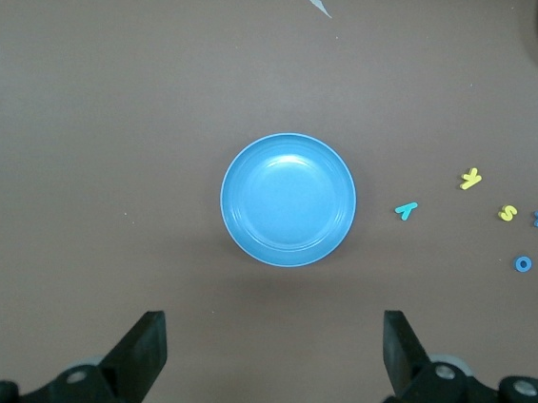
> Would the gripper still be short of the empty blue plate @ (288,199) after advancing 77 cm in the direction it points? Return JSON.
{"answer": false}
